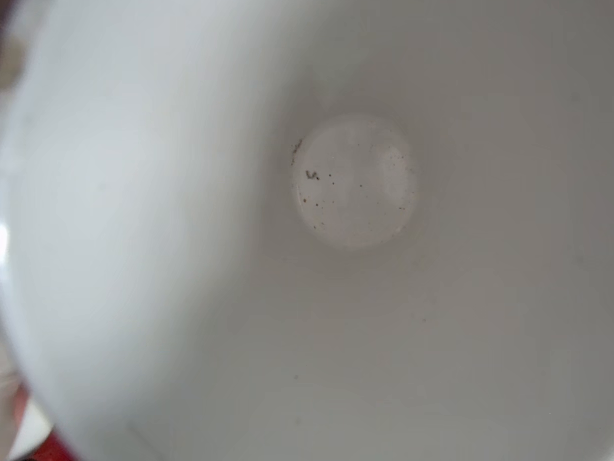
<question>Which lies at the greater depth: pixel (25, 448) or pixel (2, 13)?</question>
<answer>Pixel (2, 13)</answer>
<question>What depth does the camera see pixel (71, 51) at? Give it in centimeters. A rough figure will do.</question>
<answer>5 centimeters</answer>
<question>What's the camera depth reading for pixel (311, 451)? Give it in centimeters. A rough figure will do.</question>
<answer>6 centimeters</answer>
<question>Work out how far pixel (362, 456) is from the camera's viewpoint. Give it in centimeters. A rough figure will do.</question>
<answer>6 centimeters</answer>
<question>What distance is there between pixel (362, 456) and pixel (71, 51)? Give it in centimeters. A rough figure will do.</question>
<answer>7 centimeters</answer>
